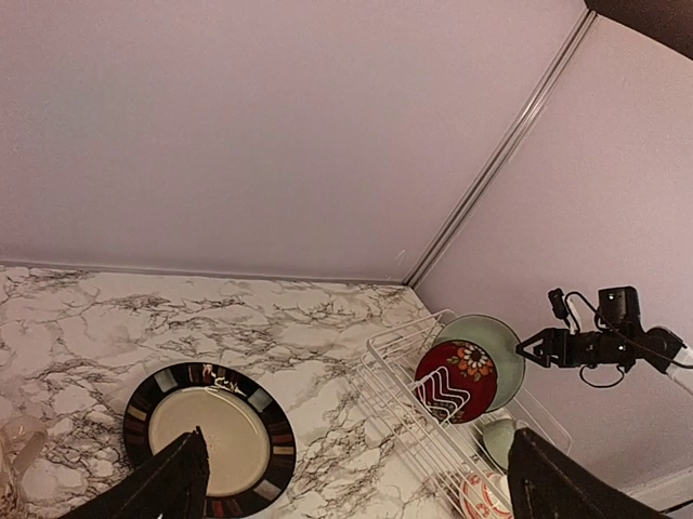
I'm wondering how far point x=524, y=209 is from point x=341, y=109. Give it in cm.
Answer: Around 52.5 centimeters, point to point.
Who's closer to the camera, point x=341, y=109 or point x=172, y=406?
Answer: Going with point x=172, y=406.
What's the depth of point x=179, y=373 in this frame? Give it in cm.
Answer: About 44.1 centimeters.
Please compare point x=524, y=209 and point x=504, y=429 and say which is nearer to the camera.
Answer: I'd say point x=504, y=429.
